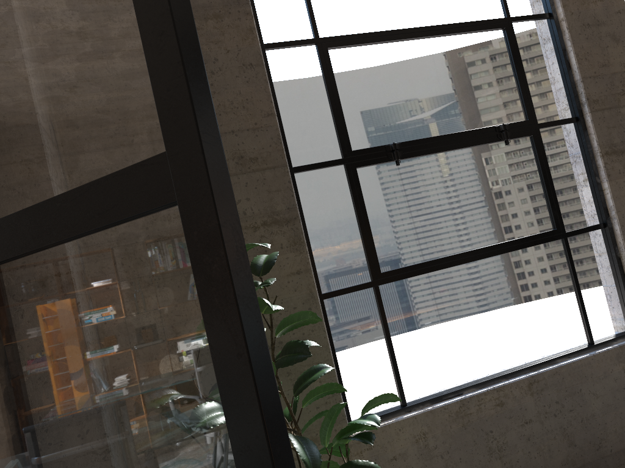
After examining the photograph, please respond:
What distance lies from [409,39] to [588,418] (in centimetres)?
220

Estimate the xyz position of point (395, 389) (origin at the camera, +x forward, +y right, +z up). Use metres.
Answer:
(2.63, 0.41, -0.76)

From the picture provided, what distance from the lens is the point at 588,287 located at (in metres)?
3.00

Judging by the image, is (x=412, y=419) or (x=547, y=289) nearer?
(x=412, y=419)

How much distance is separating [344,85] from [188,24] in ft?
7.56

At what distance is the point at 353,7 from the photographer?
9.19ft

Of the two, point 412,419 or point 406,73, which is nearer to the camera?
point 412,419

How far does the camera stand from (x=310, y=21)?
2728mm

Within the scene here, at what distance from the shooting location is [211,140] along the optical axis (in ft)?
1.68

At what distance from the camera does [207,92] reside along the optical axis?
0.52m

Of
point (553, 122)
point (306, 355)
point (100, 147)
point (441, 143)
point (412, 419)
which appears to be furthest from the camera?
point (553, 122)

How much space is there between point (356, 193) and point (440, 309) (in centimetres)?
73

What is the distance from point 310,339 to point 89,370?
1909 millimetres

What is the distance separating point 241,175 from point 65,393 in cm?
190

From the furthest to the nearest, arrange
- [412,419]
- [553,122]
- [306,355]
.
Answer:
1. [553,122]
2. [412,419]
3. [306,355]

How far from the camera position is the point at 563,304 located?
294 cm

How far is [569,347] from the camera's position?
2924 mm

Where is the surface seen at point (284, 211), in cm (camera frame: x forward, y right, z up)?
(251, -13, 11)

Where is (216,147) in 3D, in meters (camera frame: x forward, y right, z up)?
(0.52, -0.09, 0.08)

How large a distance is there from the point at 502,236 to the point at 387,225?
66cm

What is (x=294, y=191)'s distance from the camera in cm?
254

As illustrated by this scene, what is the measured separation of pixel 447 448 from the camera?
2593 millimetres

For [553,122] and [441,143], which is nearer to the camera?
[441,143]
